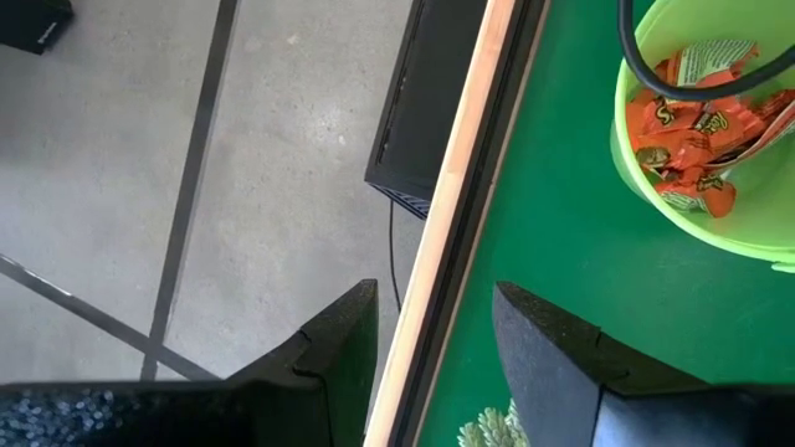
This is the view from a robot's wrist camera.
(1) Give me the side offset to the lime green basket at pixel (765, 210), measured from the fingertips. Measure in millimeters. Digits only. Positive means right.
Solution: 206
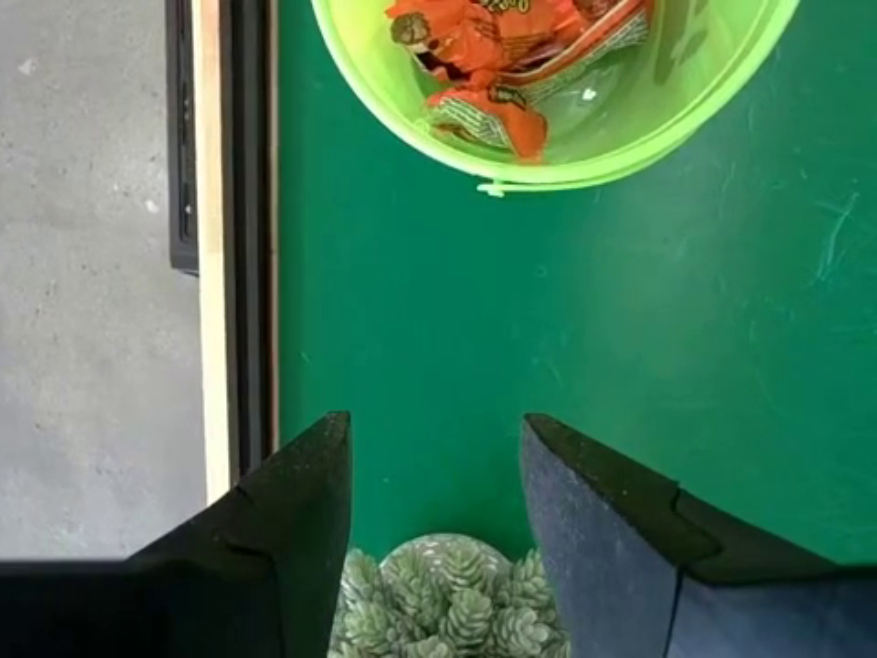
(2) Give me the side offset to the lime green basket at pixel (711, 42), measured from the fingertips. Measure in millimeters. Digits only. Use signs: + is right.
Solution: 104
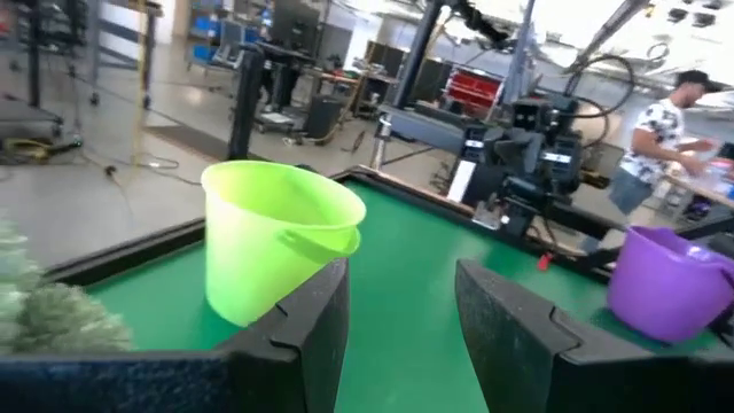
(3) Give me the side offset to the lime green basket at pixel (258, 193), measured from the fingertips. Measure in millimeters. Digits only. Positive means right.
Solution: -130
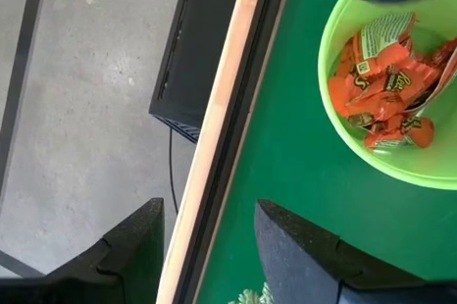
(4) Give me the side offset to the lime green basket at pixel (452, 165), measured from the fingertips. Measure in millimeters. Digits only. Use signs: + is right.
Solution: 168
